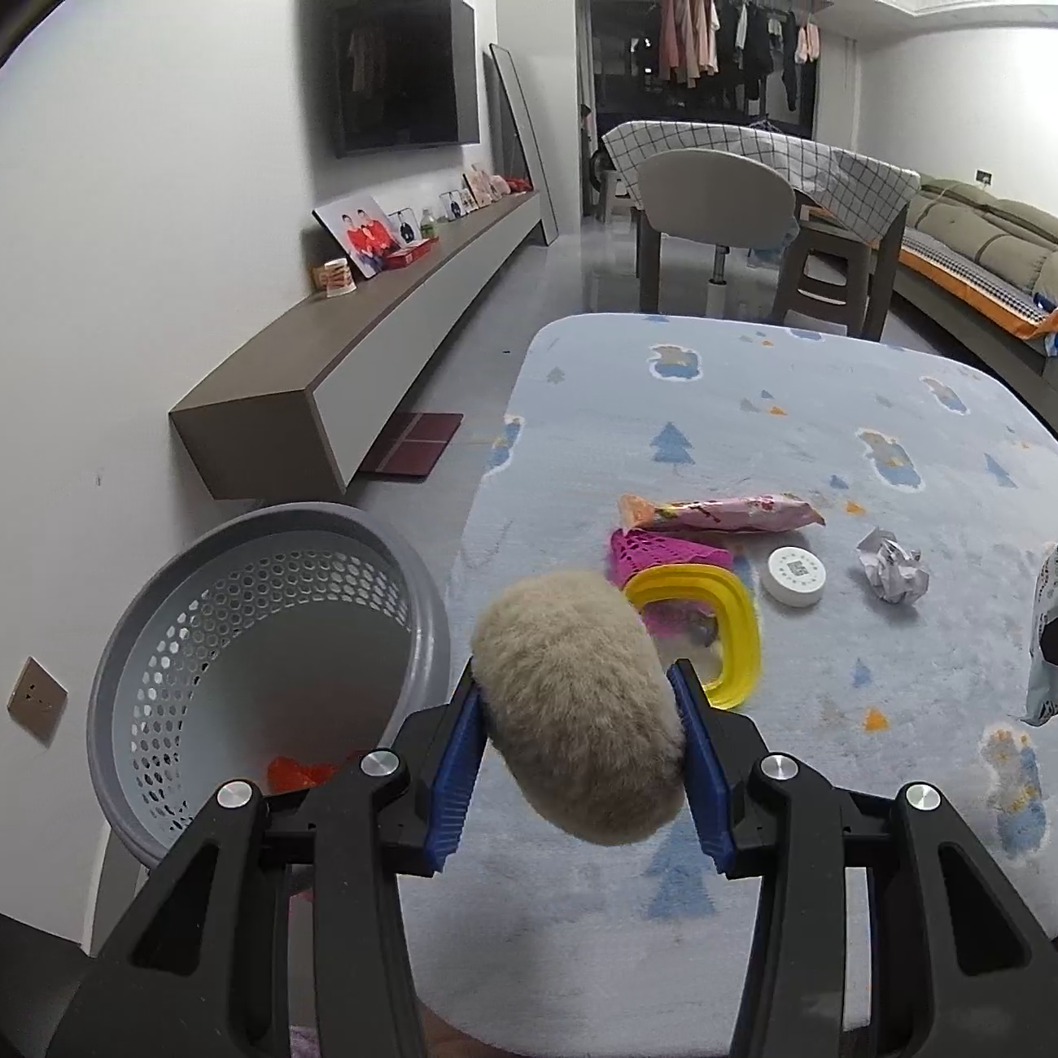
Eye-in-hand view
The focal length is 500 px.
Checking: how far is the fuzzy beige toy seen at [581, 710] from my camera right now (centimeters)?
Close to 9.0 cm.
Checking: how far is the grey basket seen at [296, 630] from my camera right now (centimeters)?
Close to 36.9 cm.
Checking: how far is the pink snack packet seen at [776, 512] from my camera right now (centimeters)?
Close to 29.3 cm.
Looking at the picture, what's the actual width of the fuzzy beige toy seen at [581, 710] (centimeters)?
3.8 cm wide.
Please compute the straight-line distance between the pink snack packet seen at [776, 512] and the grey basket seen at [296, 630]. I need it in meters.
Straight line: 0.380 m.
